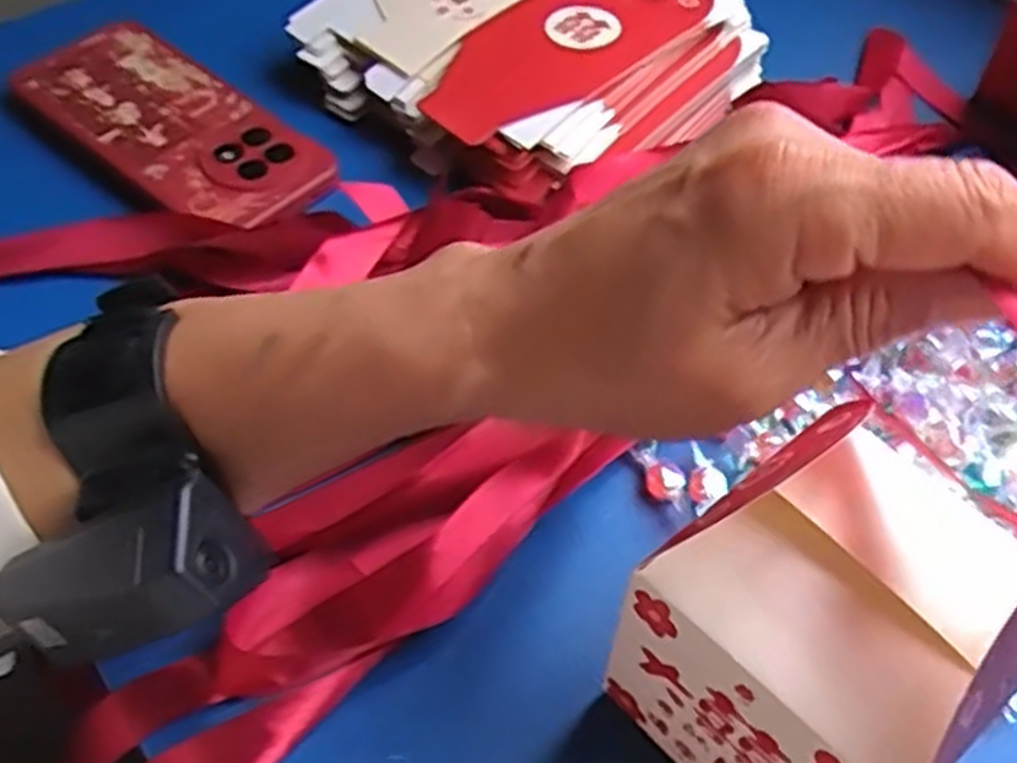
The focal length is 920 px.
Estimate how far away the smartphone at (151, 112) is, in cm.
43.7
